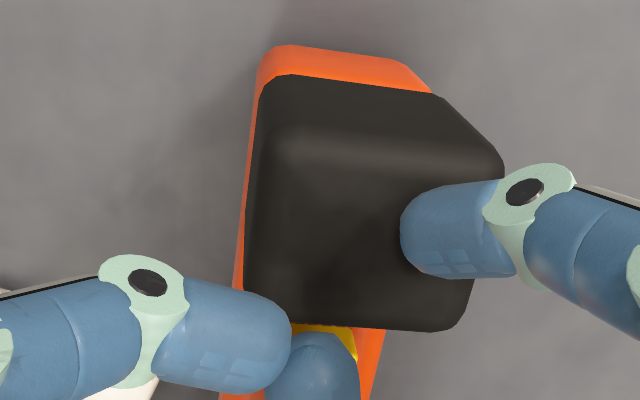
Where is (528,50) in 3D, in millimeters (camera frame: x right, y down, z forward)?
(76, -54, 220)

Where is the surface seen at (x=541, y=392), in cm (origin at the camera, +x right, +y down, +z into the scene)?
(10.7, 9.3, 29.2)

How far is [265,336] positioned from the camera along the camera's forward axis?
105 millimetres

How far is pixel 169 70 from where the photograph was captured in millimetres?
210

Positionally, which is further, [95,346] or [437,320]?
[437,320]

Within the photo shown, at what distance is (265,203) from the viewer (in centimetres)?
12.8

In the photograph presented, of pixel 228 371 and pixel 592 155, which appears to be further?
pixel 592 155

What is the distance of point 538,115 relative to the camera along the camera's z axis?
23.1 centimetres

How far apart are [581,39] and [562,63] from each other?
0.01 metres

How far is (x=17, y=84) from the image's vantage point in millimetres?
207

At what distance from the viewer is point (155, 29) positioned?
0.669ft

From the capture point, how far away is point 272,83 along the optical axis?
0.517ft

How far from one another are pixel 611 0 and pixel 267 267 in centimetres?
16.5

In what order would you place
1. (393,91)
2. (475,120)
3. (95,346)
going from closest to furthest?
1. (95,346)
2. (393,91)
3. (475,120)

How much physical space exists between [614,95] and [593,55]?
1.9cm

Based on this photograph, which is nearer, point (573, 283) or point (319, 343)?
point (573, 283)

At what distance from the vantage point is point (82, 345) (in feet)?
0.28

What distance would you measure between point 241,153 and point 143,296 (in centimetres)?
13.3

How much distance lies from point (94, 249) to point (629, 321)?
203mm

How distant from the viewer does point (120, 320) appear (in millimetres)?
91

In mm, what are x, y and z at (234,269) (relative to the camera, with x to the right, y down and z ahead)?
(-32, 26, 223)

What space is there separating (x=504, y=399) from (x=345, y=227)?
203 millimetres

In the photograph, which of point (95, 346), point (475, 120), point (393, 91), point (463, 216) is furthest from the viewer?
point (475, 120)
